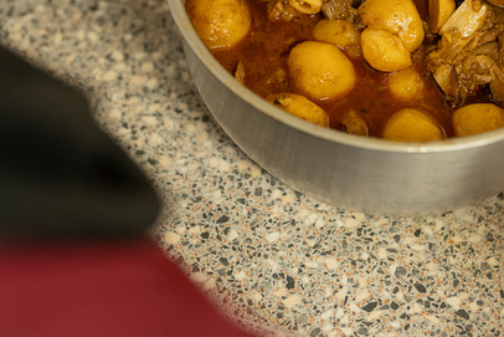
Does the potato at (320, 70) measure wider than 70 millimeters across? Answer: no
